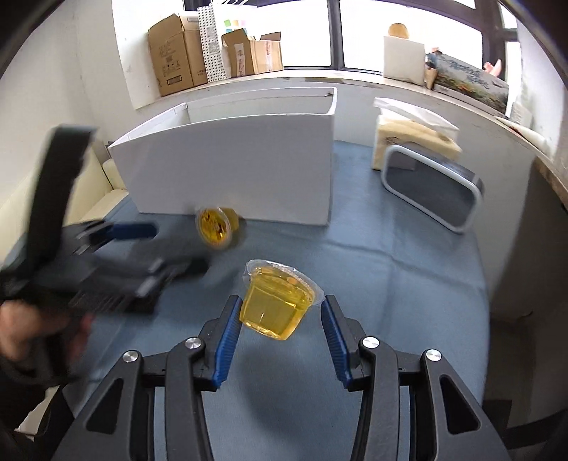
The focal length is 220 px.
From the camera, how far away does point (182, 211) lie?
0.864 ft

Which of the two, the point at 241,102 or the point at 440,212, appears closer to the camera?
the point at 440,212

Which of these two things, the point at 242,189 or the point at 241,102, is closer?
the point at 242,189

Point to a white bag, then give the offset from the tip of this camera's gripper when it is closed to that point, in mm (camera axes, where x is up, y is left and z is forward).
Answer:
(412,138), offset (187, -186, 110)

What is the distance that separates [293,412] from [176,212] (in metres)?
0.264

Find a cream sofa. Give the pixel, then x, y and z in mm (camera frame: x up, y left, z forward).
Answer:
[107,181], at (385, 1035, 963)

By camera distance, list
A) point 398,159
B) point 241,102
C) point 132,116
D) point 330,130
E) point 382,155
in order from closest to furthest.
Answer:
point 330,130
point 398,159
point 382,155
point 241,102
point 132,116

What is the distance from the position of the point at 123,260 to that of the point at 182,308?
0.413 feet

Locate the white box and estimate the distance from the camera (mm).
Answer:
[231,170], 201 mm

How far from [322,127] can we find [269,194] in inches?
3.40

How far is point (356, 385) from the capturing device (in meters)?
0.061

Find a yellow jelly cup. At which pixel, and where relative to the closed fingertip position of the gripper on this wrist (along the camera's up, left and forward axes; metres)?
[280,305], offset (0.007, 0.000, -0.025)

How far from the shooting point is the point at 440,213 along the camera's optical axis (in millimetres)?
212

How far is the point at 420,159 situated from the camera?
0.201 m

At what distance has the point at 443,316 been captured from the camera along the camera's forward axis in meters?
0.143

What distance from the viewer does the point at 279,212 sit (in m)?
0.229

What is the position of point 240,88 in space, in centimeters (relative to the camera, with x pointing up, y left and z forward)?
(41.6, 10.4, 46.4)

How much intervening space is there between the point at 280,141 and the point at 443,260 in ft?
0.656

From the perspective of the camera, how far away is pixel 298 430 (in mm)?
106

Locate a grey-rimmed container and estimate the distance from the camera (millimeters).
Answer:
(433, 192), 207 millimeters

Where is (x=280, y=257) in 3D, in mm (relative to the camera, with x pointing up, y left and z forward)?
(-11, -1, 208)

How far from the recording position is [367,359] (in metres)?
0.068
